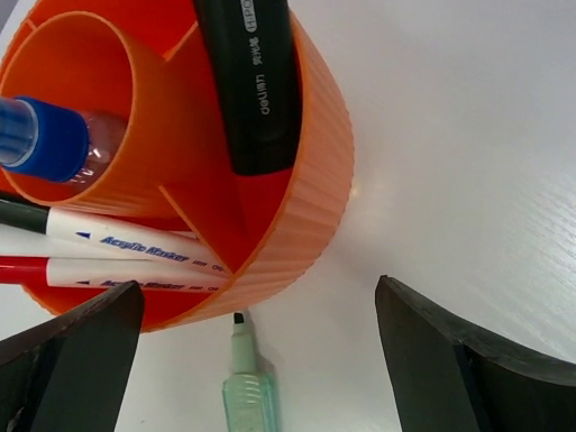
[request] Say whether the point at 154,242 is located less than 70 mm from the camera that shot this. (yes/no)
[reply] No.
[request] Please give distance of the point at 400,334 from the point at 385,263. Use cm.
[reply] Around 9.1 cm.
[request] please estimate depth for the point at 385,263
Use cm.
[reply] Around 20.9 cm.
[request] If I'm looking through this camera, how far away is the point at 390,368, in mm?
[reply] Around 132 mm.
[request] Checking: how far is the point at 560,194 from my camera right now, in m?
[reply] Around 0.186 m.
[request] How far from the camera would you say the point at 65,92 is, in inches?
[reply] Around 6.2 in.
